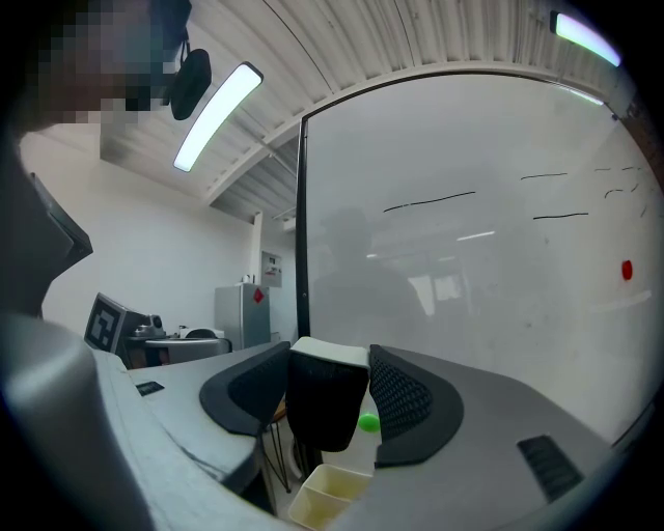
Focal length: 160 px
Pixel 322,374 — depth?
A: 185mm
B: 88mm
B
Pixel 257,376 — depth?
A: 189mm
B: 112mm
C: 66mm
C
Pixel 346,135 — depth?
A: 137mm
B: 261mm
B
